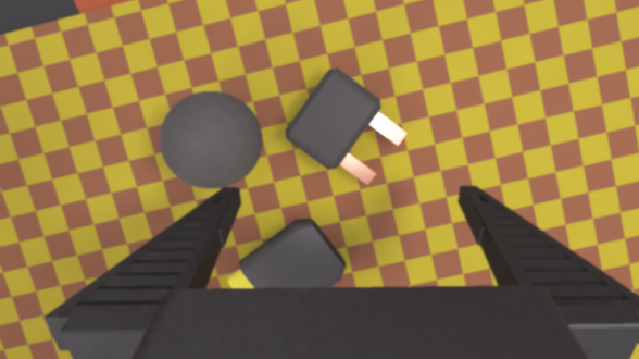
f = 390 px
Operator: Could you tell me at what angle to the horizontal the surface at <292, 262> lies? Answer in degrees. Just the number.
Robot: 0
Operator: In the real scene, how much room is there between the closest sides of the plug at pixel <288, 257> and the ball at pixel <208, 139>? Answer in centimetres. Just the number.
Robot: 3.1
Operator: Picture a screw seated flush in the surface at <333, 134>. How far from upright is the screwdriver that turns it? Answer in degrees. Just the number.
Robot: 0
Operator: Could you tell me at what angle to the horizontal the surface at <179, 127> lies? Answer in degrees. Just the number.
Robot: 25
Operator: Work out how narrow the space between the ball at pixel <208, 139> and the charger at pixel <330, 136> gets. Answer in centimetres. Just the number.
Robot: 1.0
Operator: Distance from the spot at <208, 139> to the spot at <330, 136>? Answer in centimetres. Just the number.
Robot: 5.0
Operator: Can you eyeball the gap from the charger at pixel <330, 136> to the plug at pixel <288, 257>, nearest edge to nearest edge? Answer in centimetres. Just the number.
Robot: 2.5
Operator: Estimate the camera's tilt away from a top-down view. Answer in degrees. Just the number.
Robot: 12
